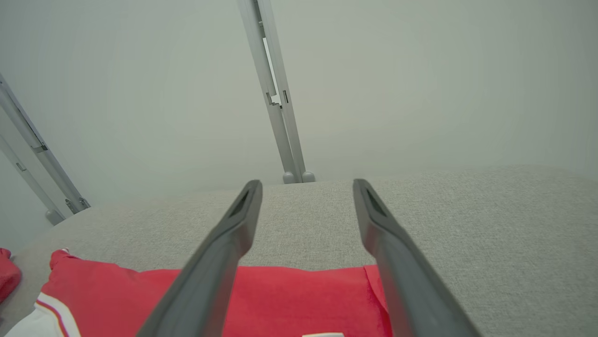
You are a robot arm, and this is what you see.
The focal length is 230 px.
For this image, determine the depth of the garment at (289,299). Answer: Approximately 22.1 centimeters.
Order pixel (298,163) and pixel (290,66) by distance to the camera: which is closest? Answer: Pixel (290,66).
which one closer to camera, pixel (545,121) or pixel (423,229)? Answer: Pixel (423,229).
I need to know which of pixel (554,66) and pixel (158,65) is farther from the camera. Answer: Pixel (158,65).
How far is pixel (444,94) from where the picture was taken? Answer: Approximately 58.4 centimeters.
